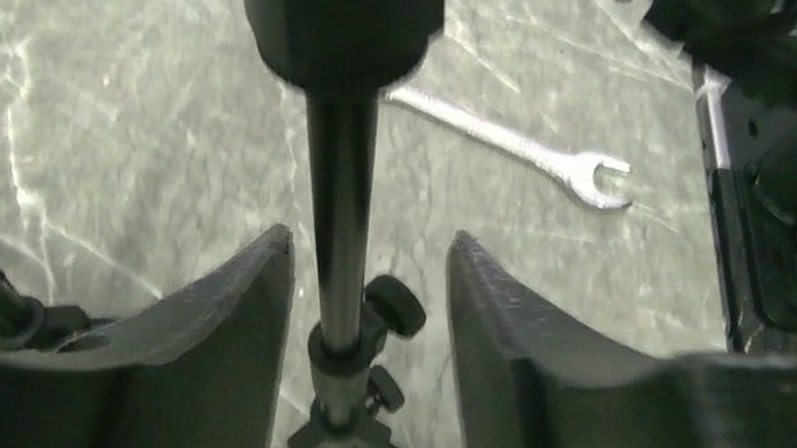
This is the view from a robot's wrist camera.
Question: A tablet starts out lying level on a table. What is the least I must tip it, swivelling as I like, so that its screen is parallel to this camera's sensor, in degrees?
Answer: 30

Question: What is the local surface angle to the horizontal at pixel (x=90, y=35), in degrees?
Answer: 0

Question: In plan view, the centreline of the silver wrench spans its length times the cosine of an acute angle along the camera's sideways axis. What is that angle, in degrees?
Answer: 21

